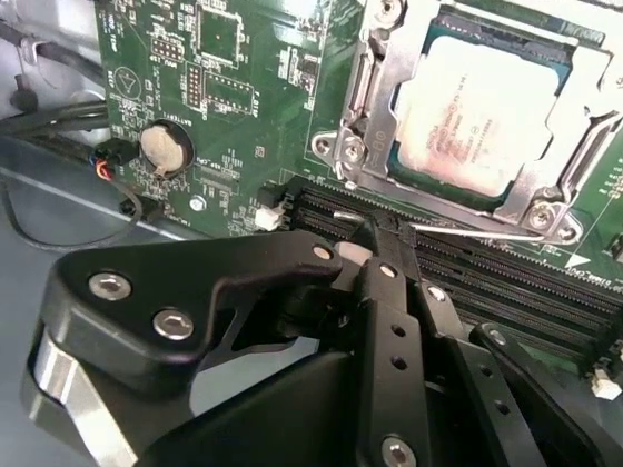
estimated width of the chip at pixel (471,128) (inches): 1.9
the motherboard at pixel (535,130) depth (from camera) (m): 0.135
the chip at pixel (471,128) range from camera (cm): 13.9
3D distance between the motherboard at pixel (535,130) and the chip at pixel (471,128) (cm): 1.9
